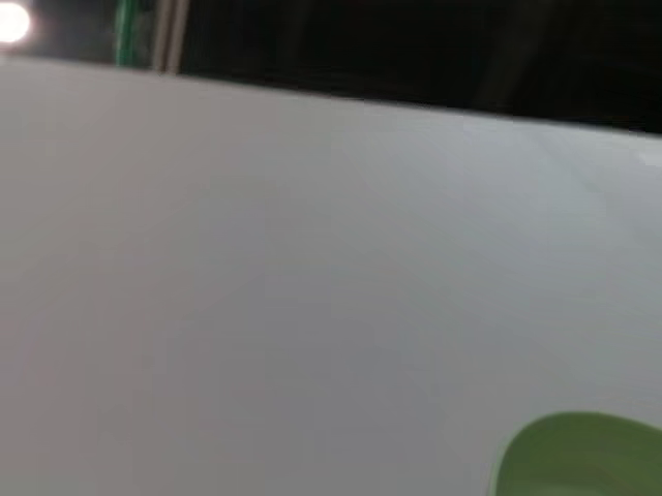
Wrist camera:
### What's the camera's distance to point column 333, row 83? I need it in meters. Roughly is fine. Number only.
1.13

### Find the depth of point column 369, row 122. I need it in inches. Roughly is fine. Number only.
19

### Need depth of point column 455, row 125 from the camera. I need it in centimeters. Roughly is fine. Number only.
51

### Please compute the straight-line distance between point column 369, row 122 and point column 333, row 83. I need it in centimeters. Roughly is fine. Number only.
68

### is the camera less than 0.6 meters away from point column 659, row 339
yes

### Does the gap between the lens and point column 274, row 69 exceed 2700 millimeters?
no

